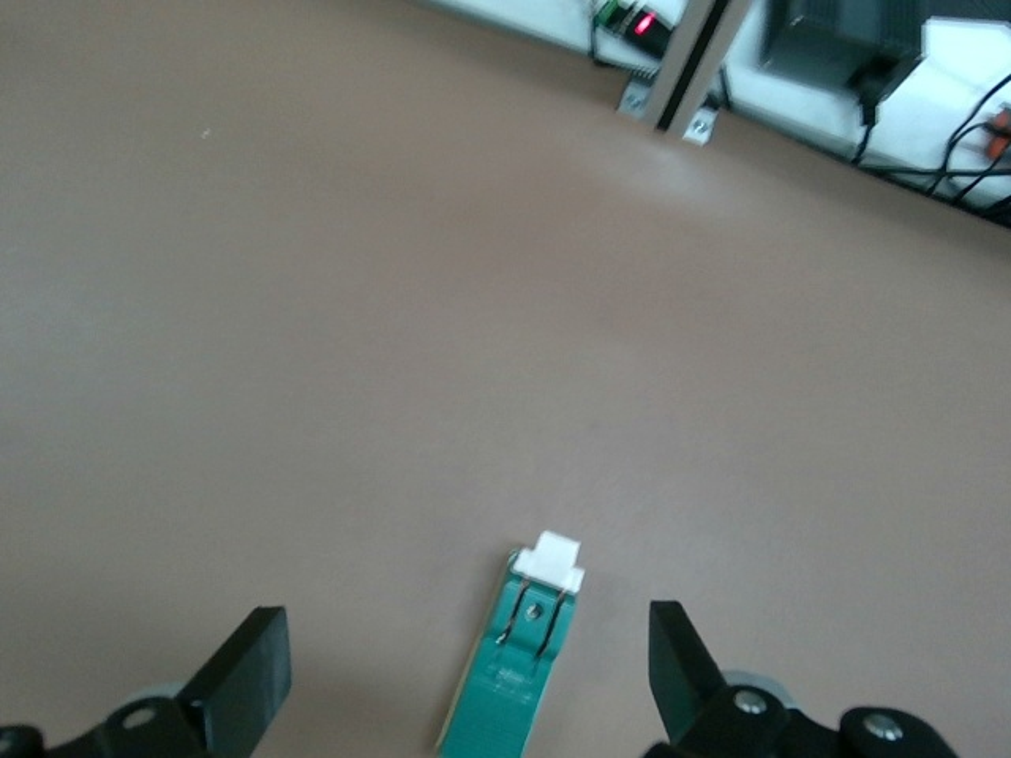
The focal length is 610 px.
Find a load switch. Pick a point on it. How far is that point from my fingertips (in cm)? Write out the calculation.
Where the fingertips would meet: pixel (472, 617), depth ≈ 16.4 cm
Load switch: pixel (514, 671), depth ≈ 33.9 cm
Ahead = object depth - fingertip depth = 33.9 - 16.4 = 17.5 cm
Right of the fingertips ≈ 1.2 cm
Down from the fingertips ≈ 9.7 cm
Distance = √(ahead² + right² + down²) = √(17.5² + 1.2² + 9.7²) = 20.0 cm
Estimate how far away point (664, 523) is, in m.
0.405
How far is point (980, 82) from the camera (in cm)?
55.8
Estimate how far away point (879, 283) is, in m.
0.478
